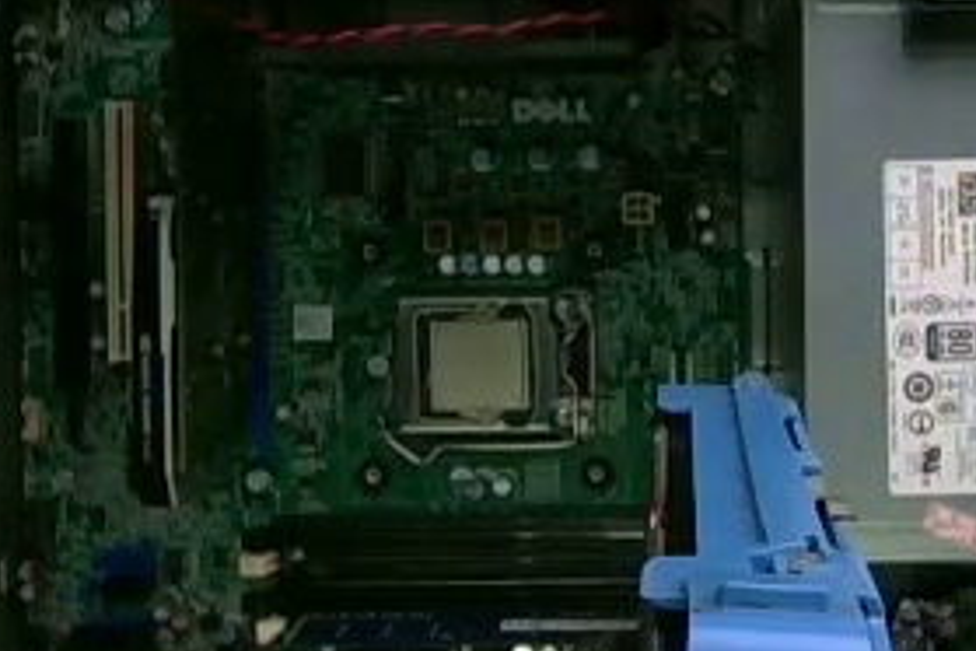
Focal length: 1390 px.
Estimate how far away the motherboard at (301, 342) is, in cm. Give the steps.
Physical span ≈ 24.6 cm
Edge pixels: (23, 346), (754, 337)
Span in pixels = √((754 − 23)² + (346 − 337)²) = 731 px
Depth = focal length × physical span ÷ span in pixels = 1390 × 24.6 ÷ 731 = 46.8 cm
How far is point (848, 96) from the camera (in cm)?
32.0
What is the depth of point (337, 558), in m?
0.46
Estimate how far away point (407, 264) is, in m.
0.46
